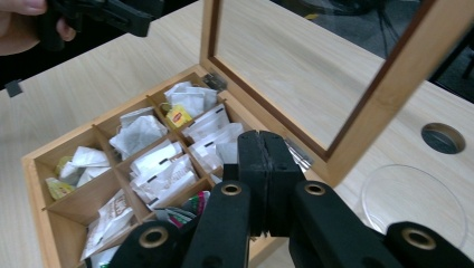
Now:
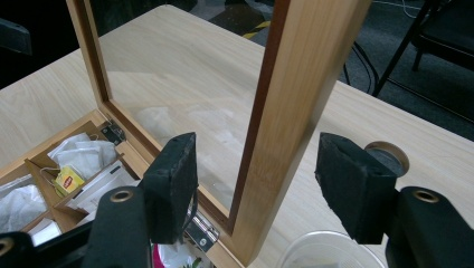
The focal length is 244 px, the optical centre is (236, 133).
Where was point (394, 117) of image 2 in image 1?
[454, 104]
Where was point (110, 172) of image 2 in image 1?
[215, 112]
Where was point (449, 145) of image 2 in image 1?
out of view
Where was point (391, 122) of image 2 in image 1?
[451, 108]
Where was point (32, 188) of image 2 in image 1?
[151, 117]
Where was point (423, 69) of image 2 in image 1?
[472, 78]
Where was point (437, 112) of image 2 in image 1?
out of view
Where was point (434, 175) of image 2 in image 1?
out of view
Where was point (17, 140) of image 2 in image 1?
[115, 87]
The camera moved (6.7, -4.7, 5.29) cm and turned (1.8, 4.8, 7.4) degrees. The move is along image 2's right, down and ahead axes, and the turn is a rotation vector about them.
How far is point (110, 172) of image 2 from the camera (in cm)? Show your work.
Same point in image 1: (215, 112)
Lens distortion: small
With the camera's turn undone = (215, 112) rotated by (-1.8, -4.8, -7.4) degrees = (192, 124)
Parallax in x = 192 − 110 = 82 px
Pixels from centre = 192 − 236 = -44 px
Depth = (focal length × move right − pixels from centre × move ahead) / parallax = (244 × 6.7 − (-44) × 5.29) / 82 = (1634.8 − (-232.76)) / 82 = 1867.56 / 82 = 22.8 cm
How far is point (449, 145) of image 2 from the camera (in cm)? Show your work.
Same point in image 1: out of view, so can't triangulate
Estimated depth ≈ 28.7 cm
